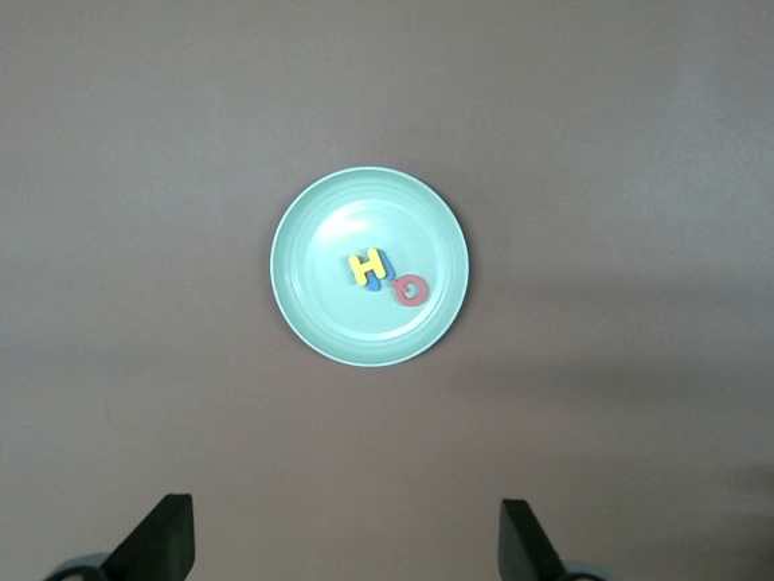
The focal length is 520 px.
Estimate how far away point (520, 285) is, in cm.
53.5
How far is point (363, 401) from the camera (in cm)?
57.4
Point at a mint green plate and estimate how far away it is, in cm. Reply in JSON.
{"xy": [380, 322], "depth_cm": 54.8}
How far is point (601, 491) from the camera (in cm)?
57.1
